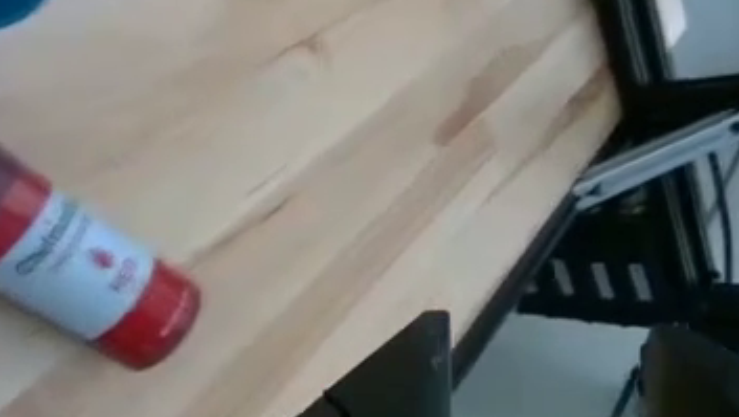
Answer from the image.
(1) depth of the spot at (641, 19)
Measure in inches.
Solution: 20.3 inches
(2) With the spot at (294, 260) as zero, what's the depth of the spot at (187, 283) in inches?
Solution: -2.5 inches
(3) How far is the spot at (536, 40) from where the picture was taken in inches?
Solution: 17.4 inches
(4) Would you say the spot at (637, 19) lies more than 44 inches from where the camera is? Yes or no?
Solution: no
